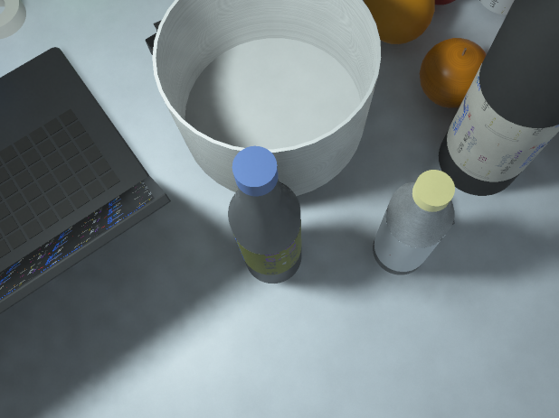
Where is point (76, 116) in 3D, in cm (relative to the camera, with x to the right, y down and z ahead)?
(-23.0, -10.6, 64.8)

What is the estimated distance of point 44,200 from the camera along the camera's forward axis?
2.010ft

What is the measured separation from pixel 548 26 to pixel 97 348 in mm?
489

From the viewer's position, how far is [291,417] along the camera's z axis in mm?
539

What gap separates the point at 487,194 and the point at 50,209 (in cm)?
47.0

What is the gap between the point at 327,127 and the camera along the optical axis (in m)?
0.592

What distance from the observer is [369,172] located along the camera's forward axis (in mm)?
622

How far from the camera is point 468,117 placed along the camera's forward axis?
51.4 centimetres

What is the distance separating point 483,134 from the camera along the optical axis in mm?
503

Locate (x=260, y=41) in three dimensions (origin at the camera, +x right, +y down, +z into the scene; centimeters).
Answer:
(-2.1, -18.6, 63.1)

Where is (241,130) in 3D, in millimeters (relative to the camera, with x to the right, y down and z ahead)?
(-39, -83, 595)

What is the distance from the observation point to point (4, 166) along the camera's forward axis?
0.630 meters

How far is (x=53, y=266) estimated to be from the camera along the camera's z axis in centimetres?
41.6

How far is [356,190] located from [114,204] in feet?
0.831

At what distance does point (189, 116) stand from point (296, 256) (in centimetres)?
19.4

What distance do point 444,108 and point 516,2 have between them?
0.241 meters

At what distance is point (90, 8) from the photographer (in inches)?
28.05

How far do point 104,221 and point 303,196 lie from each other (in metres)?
0.223
